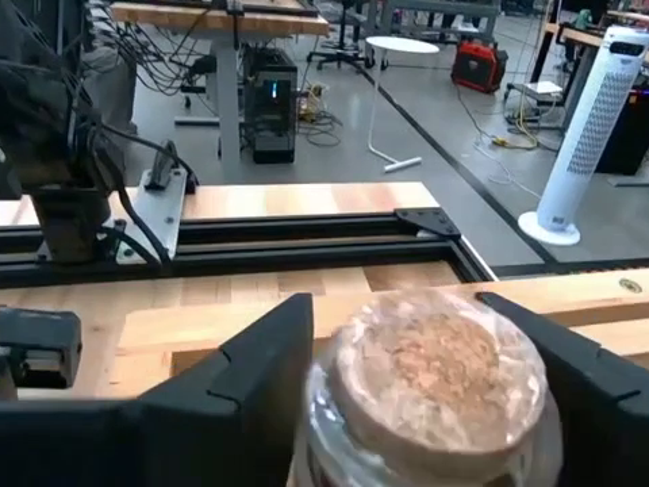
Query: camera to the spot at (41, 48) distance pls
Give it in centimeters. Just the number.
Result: 29.0
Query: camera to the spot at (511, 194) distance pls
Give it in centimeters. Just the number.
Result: 243.3
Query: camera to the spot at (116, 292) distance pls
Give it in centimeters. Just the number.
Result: 40.6
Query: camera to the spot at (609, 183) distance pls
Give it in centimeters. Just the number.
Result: 265.1
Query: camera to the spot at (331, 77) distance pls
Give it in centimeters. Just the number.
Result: 404.2
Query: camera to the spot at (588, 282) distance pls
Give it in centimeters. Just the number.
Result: 17.5
